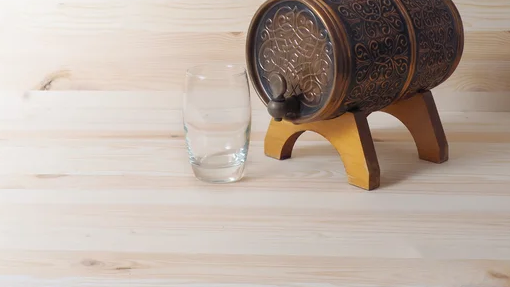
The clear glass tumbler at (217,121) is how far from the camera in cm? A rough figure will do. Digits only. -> 110
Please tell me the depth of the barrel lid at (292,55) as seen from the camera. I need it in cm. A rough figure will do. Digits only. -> 107
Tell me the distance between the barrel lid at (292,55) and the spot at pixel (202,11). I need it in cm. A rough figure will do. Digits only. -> 33
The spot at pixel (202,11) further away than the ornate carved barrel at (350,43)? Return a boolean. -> True
